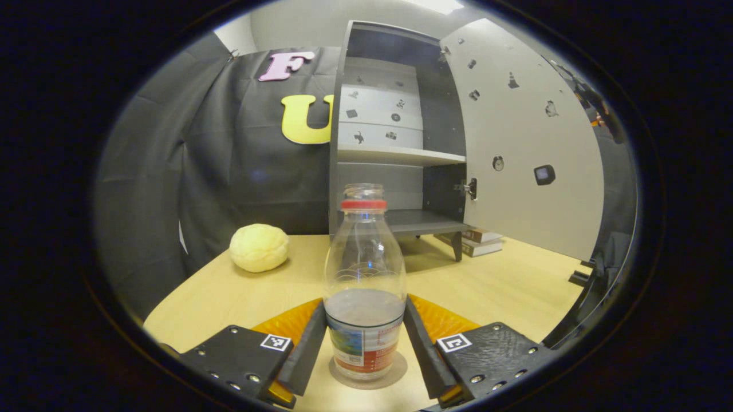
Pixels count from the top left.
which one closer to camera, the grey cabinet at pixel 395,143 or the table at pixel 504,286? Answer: The table.
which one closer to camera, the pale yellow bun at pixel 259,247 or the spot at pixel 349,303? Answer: The spot at pixel 349,303.
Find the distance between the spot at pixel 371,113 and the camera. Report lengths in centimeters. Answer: Approximately 64.0 cm.
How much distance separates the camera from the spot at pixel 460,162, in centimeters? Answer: Approximately 45.6 cm.
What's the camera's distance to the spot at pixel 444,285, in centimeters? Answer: Approximately 38.0 cm.
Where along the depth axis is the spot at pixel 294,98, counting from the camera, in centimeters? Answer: Approximately 68.4 cm.
